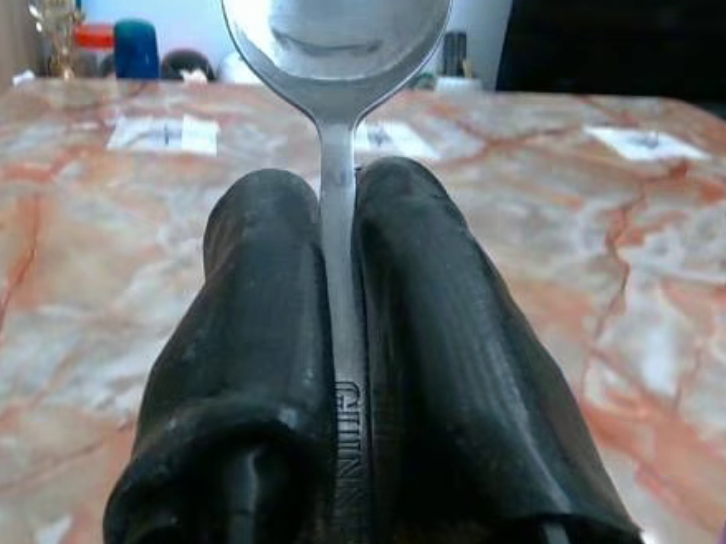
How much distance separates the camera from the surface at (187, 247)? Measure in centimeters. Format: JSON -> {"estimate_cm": 45.2}
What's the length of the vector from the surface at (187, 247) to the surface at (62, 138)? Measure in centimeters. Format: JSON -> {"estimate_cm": 27.3}
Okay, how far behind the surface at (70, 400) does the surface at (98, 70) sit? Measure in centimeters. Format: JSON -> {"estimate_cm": 80.5}
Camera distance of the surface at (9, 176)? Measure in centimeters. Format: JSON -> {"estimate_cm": 53.7}
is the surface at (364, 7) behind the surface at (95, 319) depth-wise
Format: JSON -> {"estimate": false}
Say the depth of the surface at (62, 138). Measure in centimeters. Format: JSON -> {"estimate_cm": 63.0}
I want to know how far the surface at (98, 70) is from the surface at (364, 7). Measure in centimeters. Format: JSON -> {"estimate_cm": 113.0}
